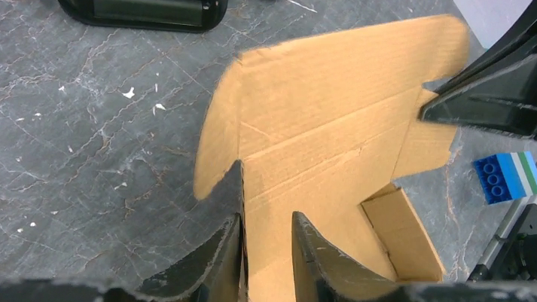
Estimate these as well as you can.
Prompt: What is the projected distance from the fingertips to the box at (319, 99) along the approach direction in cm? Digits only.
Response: 6.0

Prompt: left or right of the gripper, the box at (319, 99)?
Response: right

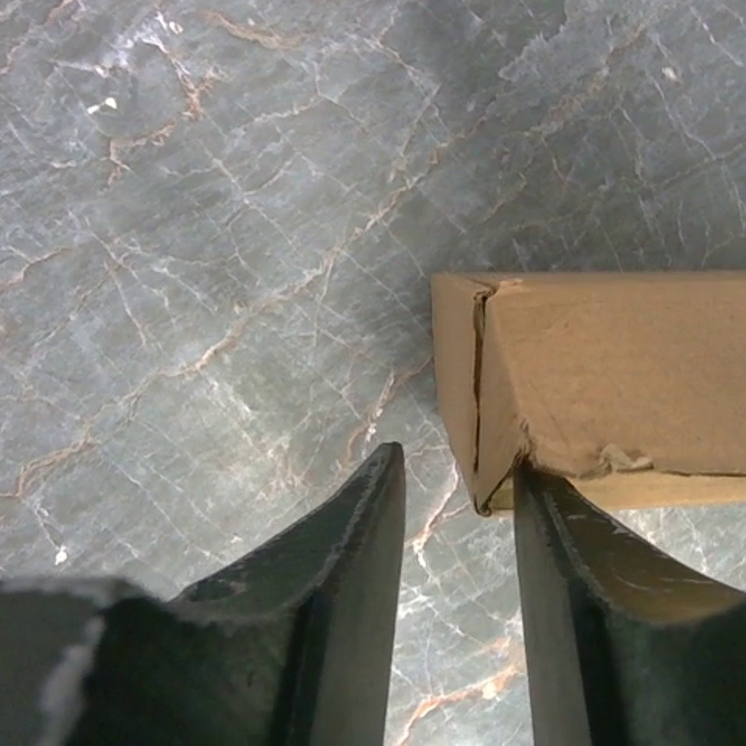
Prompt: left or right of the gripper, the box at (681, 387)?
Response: right

